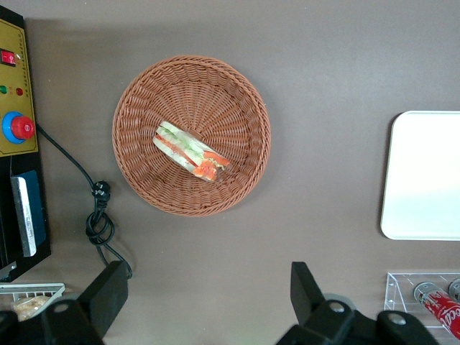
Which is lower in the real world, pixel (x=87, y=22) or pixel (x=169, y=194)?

It's pixel (x=87, y=22).

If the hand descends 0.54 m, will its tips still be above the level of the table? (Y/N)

N

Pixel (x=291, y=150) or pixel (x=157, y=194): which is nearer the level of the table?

Pixel (x=291, y=150) is lower.

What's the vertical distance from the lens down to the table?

The camera is at 0.566 m.

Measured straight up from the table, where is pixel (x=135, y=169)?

Its height is 0.037 m.

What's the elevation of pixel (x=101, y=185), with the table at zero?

It's 0.023 m up.

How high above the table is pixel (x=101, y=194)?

Its height is 0.027 m.

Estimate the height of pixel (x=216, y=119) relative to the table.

It's 0.018 m up.

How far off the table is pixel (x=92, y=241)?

Its height is 0.022 m.

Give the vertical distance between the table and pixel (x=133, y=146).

It's 0.025 m up.

